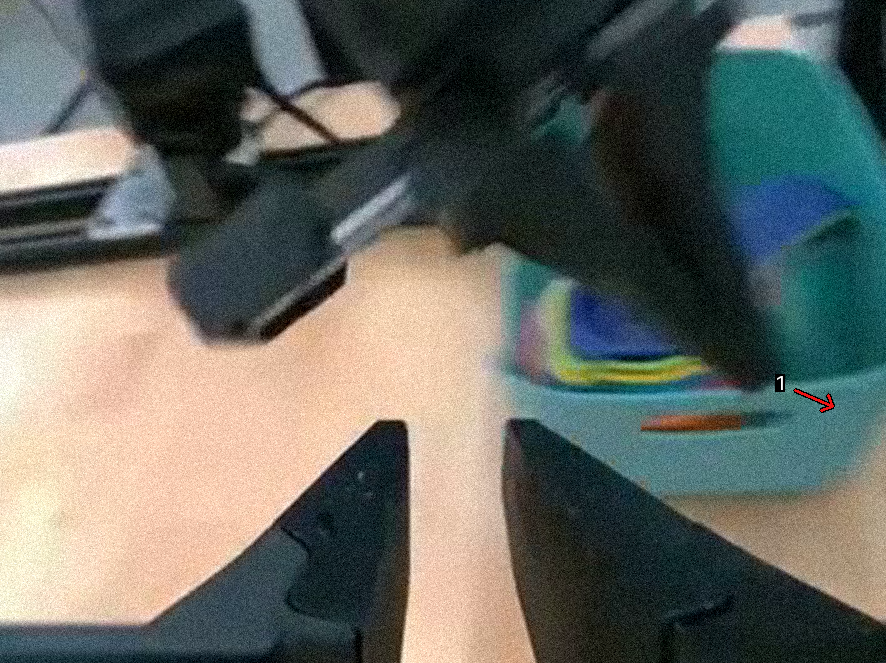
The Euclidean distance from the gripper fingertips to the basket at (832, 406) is 17.8 cm.
